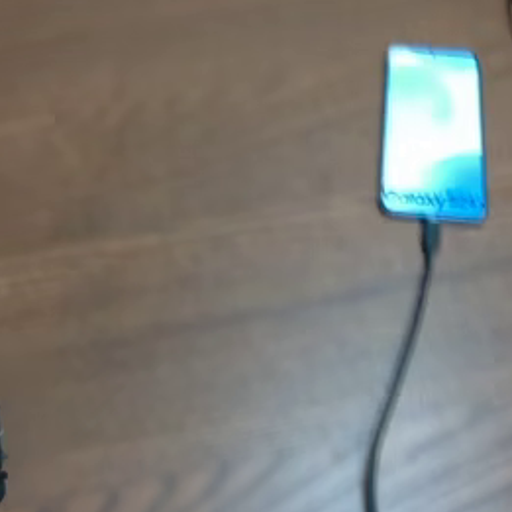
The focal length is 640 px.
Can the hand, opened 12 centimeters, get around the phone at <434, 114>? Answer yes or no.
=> Yes.
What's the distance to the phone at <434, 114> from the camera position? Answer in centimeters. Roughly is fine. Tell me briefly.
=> The phone at <434, 114> has a depth from the camera of 49 centimeters.
